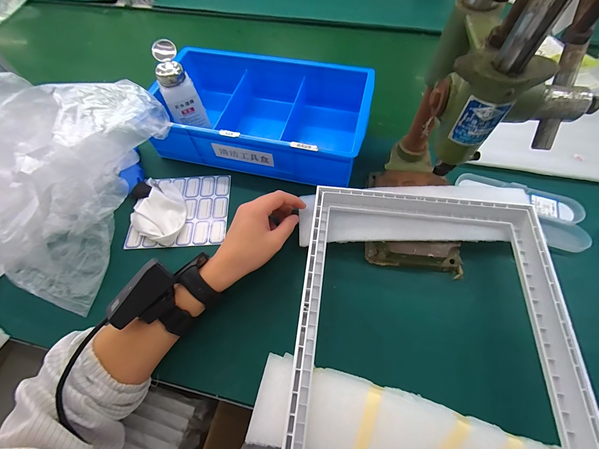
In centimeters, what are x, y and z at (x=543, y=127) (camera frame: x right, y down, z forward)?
(22.5, -8.9, 25.0)

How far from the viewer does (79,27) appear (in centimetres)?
92.5

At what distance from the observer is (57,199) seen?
35.3cm

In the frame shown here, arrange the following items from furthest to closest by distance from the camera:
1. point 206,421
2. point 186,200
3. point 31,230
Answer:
point 206,421 → point 186,200 → point 31,230

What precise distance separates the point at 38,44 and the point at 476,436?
1.403m

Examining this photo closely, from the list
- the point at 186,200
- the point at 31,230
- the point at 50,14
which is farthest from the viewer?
the point at 50,14

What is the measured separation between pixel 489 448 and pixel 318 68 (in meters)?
0.538

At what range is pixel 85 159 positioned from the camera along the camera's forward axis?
0.334m

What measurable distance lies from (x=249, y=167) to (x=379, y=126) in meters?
0.257

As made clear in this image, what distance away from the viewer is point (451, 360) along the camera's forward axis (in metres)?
0.347

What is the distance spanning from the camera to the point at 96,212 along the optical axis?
0.371m

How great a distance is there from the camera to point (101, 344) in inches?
11.22

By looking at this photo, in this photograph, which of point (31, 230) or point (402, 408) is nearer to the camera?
point (402, 408)

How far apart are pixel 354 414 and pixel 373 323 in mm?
122

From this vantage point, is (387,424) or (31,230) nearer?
(387,424)

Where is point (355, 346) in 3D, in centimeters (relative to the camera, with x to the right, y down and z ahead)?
(7.3, 16.0, 35.7)

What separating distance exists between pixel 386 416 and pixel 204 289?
0.228 metres

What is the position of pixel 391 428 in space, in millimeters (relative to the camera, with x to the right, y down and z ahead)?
(88, 196, 261)

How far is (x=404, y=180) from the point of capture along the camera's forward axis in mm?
403

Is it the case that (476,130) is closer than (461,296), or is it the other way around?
(476,130)

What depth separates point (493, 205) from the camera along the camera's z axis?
342mm

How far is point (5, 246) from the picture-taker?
0.312 metres

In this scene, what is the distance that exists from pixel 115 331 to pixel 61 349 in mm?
51
